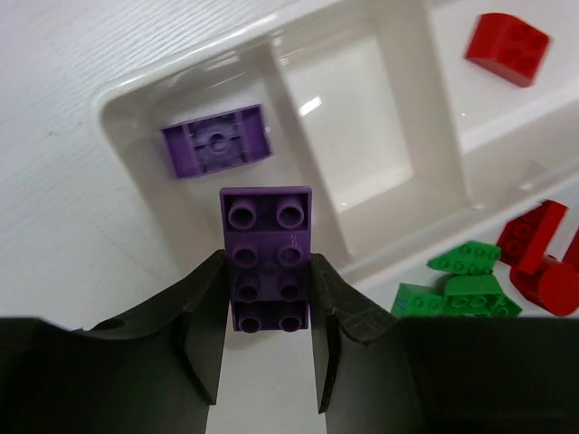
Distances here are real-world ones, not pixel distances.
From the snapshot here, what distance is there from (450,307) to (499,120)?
0.164m

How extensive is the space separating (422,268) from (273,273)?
8.68 inches

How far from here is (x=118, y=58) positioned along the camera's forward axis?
0.217m

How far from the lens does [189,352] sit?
0.082 metres

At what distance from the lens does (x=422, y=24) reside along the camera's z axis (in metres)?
0.195

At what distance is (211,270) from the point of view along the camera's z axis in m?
0.117

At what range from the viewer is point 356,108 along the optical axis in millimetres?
256

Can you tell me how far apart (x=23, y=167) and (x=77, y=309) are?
104 mm

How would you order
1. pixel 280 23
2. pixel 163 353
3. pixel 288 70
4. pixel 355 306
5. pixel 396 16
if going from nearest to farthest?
pixel 163 353, pixel 355 306, pixel 280 23, pixel 396 16, pixel 288 70

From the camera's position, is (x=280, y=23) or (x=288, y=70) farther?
(x=288, y=70)

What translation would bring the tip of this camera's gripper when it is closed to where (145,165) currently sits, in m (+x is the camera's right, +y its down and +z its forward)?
(-0.064, -0.044, 0.029)

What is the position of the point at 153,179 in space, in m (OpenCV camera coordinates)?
(-0.066, -0.021, 0.182)

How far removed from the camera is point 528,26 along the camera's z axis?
249 mm

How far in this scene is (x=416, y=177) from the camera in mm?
278

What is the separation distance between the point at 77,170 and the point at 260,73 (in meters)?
0.135

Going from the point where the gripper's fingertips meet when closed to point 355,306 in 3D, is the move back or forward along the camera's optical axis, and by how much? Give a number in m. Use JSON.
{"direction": "back", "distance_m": 0.062}

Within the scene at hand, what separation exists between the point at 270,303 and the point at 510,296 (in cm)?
31.1

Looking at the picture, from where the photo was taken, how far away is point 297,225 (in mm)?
124

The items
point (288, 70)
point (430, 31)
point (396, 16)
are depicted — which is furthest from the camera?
point (288, 70)

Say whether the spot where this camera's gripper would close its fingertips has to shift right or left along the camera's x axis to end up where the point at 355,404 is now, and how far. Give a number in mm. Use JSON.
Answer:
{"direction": "right", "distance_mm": 19}

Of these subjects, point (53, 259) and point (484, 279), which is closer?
point (53, 259)

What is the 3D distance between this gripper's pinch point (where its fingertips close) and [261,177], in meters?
0.116

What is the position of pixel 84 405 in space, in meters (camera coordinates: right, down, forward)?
(-0.026, 0.024, 0.046)

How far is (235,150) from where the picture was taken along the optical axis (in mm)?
208

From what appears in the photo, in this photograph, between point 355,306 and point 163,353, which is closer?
point 163,353

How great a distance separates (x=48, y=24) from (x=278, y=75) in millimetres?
138

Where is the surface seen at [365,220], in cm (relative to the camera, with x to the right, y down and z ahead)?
(5.9, 0.0, 25.4)
